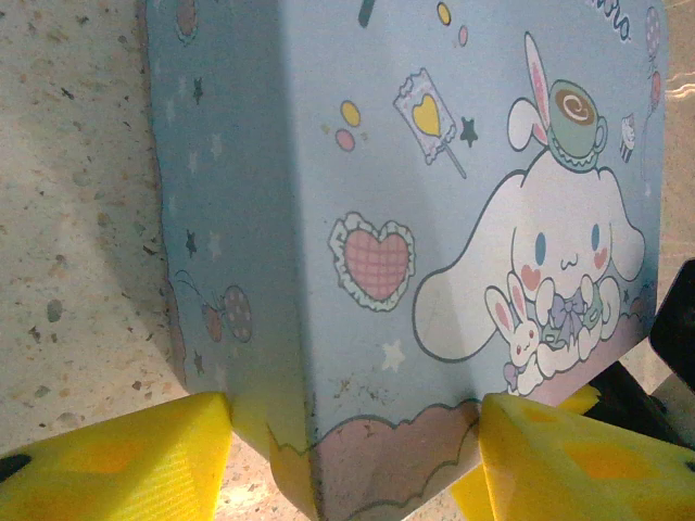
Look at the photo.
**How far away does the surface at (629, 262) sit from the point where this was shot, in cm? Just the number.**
14.6

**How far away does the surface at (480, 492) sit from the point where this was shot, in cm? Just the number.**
13.2

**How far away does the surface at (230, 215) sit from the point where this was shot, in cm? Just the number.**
8.1

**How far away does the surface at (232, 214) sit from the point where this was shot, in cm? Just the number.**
8.0

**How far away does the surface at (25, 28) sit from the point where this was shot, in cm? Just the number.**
9.8

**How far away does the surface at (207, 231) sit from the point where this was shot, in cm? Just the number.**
9.0

